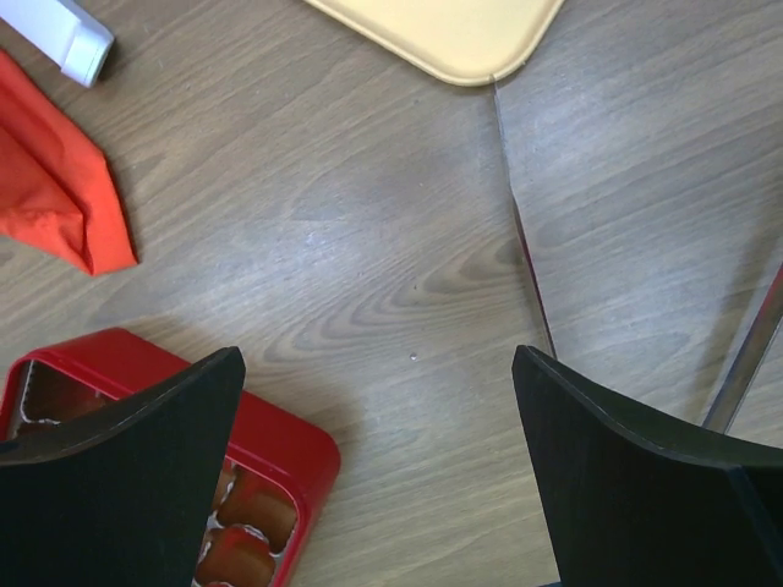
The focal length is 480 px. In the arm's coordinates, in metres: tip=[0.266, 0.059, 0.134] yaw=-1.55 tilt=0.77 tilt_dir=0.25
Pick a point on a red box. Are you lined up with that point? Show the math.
Red box: at (275, 445)
Spot straight below the gripper: (431, 304)
Offset right in the picture ~ -0.080 m
Offset up in the picture ~ -0.075 m
Picture right, in the arm's axes = (cos(yaw), sin(yaw)) = (cos(-1.55), sin(-1.55)) = (0.021, -1.000)
Picture up, in the arm's axes = (-sin(yaw), cos(yaw)) = (1.000, 0.021)
Move = offset right * picture right + offset up * picture up = -0.080 * (0.021, -1.000) + (-0.075) * (1.000, 0.021) = (-0.077, 0.078) m
New position = tip + move = (0.266, 0.059) + (-0.077, 0.078) = (0.189, 0.137) m
Distance to move = sqrt((-0.077)**2 + 0.078**2) = 0.110 m
Lined up (within 0.02 m)? 0.110 >= 0.02, so no
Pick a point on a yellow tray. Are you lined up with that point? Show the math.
Yellow tray: at (463, 42)
Spot straight below the gripper: (431, 304)
Offset right in the picture ~ 0.018 m
Offset up in the picture ~ 0.136 m
Picture right, in the arm's axes = (cos(yaw), sin(yaw)) = (cos(-1.55), sin(-1.55)) = (0.021, -1.000)
Picture up, in the arm's axes = (-sin(yaw), cos(yaw)) = (1.000, 0.021)
Move = offset right * picture right + offset up * picture up = 0.018 * (0.021, -1.000) + 0.136 * (1.000, 0.021) = (0.136, -0.015) m
New position = tip + move = (0.266, 0.059) + (0.136, -0.015) = (0.402, 0.044) m
Distance to move = sqrt(0.136**2 + (-0.015)**2) = 0.137 m
Lined up (within 0.02 m)? 0.137 >= 0.02, so no
